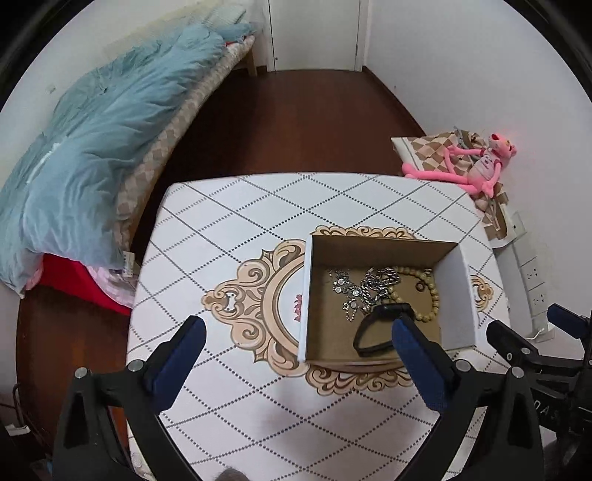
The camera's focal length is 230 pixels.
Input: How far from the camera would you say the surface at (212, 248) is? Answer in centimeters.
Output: 30.0 cm
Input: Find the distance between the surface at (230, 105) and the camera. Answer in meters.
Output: 1.356 m
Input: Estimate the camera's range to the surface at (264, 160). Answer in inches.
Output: 40.6 in
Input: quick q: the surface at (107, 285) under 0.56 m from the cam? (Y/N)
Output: Y
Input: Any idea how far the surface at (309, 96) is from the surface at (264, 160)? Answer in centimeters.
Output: 79.9 cm
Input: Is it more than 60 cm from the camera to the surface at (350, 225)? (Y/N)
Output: N
